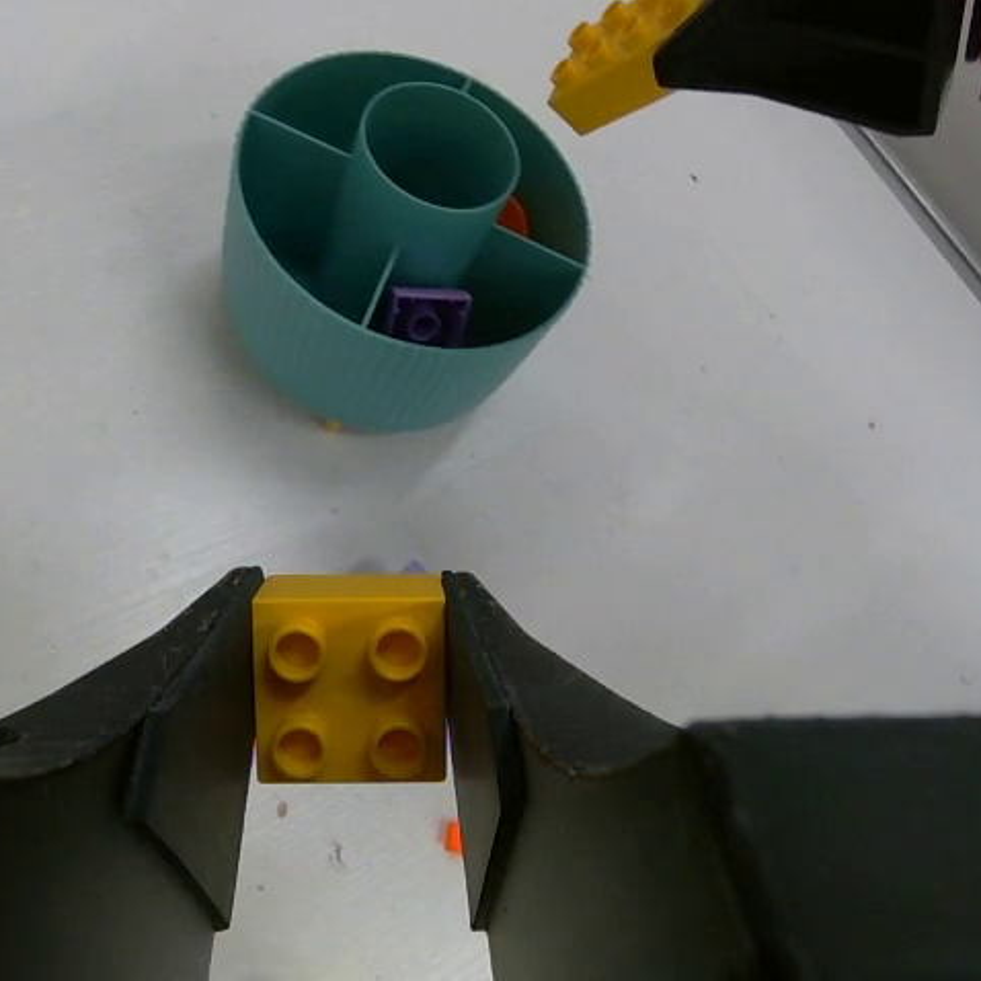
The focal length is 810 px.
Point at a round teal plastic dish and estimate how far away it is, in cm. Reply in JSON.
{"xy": [360, 140], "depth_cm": 28.9}
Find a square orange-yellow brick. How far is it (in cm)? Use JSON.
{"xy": [345, 643], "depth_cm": 13.0}
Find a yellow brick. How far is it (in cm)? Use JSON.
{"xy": [606, 79], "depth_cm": 26.0}
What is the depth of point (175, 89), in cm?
42.8
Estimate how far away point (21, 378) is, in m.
0.346
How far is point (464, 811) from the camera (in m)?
0.106
